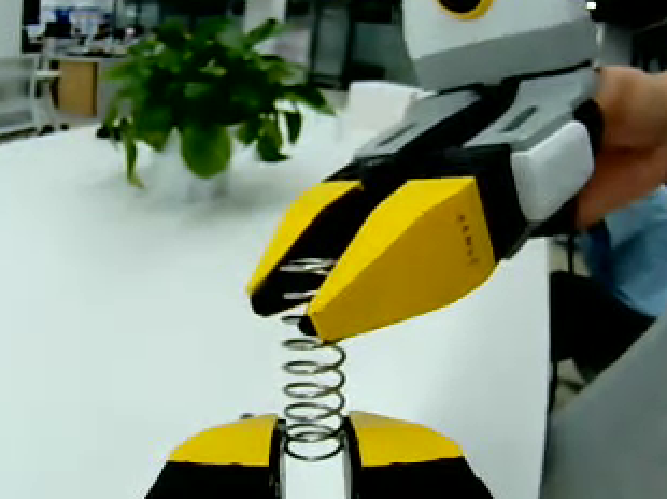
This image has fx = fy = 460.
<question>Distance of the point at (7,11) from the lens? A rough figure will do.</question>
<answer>378 centimeters</answer>
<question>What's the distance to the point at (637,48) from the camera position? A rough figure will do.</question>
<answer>447 centimeters</answer>
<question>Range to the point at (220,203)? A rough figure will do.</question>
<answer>73 centimeters</answer>
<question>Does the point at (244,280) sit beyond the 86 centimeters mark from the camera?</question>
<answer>Nope</answer>
